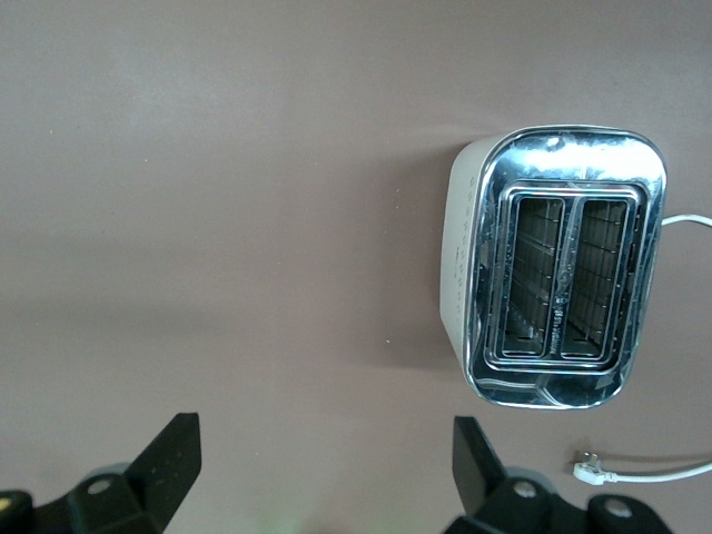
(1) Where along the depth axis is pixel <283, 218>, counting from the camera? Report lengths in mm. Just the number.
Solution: 541
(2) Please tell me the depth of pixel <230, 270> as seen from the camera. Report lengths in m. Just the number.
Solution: 0.559
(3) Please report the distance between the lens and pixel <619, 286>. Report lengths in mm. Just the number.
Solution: 365
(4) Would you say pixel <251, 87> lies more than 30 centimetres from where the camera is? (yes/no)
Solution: yes
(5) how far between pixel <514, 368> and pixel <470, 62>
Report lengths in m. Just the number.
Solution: 0.342
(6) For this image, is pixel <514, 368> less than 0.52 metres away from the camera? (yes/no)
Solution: yes
